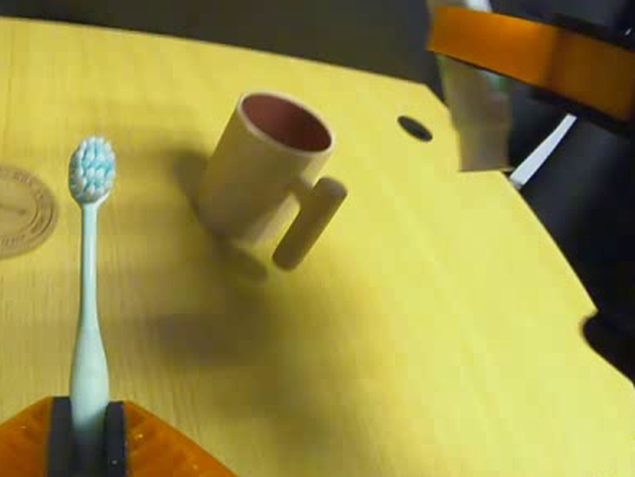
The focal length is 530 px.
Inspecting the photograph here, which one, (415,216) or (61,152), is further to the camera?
(415,216)

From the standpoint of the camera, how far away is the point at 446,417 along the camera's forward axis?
36.5cm

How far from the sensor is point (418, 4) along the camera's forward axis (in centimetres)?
62.0

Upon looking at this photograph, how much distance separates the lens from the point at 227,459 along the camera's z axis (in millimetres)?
261

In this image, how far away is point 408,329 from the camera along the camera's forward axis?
1.352ft

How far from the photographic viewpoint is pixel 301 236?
338 mm

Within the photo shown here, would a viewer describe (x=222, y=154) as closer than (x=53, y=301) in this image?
No

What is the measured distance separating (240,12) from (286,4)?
2.19 inches

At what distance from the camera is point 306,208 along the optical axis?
1.076 ft

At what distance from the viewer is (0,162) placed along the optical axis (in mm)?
315

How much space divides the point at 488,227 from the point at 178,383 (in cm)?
43.8

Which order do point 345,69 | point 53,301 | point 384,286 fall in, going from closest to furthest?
point 53,301
point 384,286
point 345,69

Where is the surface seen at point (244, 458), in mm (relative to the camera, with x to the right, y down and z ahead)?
(-29, 136, 266)

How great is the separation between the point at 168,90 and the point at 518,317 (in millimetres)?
438

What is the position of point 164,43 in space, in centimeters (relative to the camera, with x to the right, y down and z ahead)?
(-16.2, -25.1, 53.6)

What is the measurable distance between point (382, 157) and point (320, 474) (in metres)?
0.394

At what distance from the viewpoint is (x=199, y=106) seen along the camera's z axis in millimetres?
477
